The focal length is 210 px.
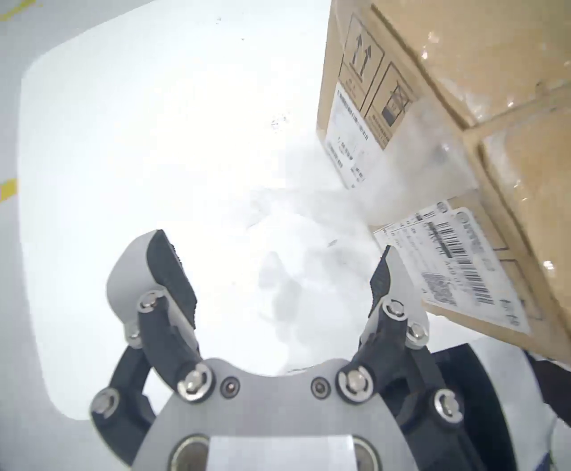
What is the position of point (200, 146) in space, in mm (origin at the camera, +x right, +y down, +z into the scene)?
(-101, -118, 273)

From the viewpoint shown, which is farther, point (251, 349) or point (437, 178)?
point (251, 349)

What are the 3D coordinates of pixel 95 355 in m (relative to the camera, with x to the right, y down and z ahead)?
(-0.240, 0.155, 0.262)

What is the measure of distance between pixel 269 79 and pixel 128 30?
25.1 centimetres

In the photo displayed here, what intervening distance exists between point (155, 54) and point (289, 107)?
221 millimetres

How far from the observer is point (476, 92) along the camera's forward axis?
0.090m

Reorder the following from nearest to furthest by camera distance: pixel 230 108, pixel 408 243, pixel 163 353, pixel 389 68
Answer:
pixel 163 353
pixel 389 68
pixel 408 243
pixel 230 108

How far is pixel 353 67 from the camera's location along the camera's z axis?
0.437ft

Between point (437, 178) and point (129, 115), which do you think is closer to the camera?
point (437, 178)

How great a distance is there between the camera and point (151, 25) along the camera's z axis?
297 millimetres

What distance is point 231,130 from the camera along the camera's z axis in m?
0.272

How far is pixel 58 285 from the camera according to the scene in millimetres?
274

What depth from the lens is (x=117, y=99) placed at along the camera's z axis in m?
0.289

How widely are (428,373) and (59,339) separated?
41.4 centimetres

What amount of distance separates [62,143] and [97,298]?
235mm

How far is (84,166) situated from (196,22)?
26.4 cm

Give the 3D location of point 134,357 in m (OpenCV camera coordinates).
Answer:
(-0.051, 0.042, 0.072)

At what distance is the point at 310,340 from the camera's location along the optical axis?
24.3 centimetres

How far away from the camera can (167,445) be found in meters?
0.046

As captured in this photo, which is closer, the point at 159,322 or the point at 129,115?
the point at 159,322

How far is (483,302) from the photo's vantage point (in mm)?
123

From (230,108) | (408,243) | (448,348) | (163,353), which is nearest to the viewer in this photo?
(163,353)

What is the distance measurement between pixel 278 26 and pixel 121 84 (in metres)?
0.239
